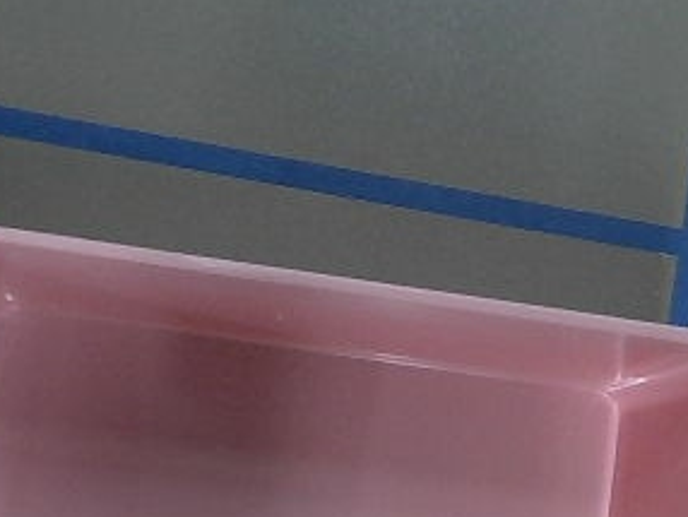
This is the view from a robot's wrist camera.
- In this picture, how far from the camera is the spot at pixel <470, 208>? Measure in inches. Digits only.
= 16.0
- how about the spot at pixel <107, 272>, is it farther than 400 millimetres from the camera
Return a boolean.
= false
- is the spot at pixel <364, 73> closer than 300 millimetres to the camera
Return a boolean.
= false
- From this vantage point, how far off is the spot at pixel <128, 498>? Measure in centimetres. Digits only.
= 38.8
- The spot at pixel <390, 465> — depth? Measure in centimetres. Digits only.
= 38.9
